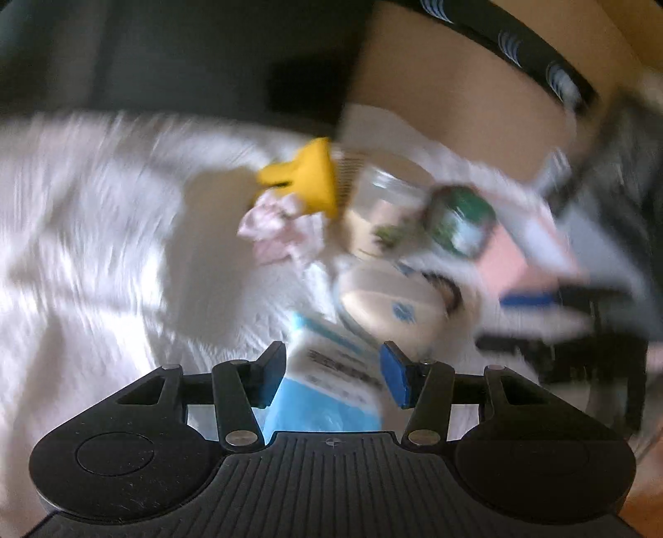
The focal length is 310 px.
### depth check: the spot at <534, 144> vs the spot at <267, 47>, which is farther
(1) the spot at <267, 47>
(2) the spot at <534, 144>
2

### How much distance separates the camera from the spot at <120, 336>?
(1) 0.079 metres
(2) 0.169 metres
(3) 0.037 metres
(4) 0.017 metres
2

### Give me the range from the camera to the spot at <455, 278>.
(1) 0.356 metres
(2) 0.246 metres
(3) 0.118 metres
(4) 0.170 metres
1

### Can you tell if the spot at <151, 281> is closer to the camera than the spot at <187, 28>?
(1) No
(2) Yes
2

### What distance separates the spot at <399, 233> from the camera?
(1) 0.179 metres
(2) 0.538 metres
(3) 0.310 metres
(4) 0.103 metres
3

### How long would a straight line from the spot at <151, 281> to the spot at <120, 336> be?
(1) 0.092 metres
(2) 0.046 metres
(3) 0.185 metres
2

